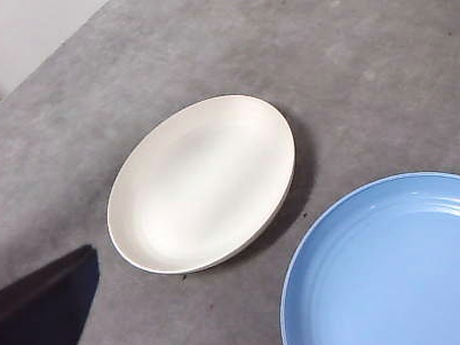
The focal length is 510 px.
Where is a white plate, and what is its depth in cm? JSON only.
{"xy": [204, 185], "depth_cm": 51.7}
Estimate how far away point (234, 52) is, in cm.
63.5
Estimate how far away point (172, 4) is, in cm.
75.9
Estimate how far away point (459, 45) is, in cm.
50.8
